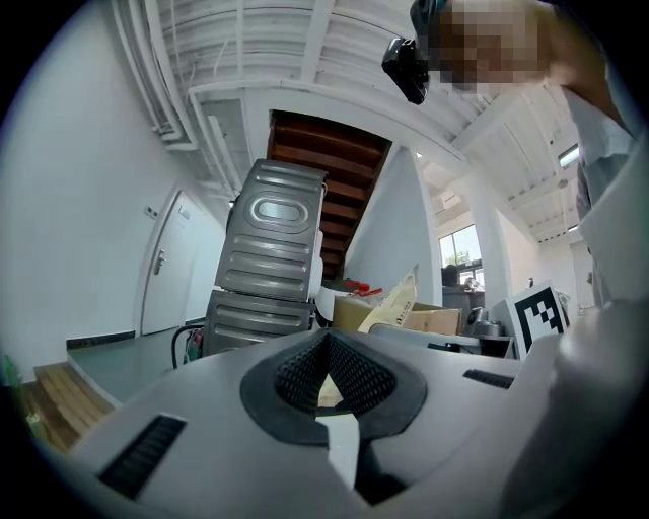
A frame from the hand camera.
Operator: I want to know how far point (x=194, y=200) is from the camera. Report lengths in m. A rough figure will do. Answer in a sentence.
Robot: The scene depth at point (x=194, y=200) is 1.9 m.
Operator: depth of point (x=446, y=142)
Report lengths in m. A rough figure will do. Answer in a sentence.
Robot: Point (x=446, y=142) lies at roughly 1.1 m from the camera.
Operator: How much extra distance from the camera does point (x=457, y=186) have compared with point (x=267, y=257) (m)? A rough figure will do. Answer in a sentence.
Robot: Along the optical axis, point (x=457, y=186) lies beyond point (x=267, y=257) by 1.3 m.
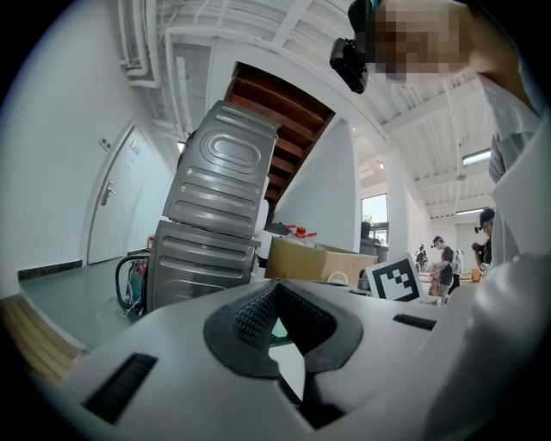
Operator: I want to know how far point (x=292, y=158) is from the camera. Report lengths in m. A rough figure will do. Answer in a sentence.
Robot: The scene depth at point (x=292, y=158) is 1.8 m.
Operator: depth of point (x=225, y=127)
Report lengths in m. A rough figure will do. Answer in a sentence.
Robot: Point (x=225, y=127) lies at roughly 0.7 m from the camera.
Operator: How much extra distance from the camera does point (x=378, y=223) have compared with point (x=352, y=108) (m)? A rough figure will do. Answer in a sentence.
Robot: Along the optical axis, point (x=378, y=223) lies beyond point (x=352, y=108) by 2.1 m.
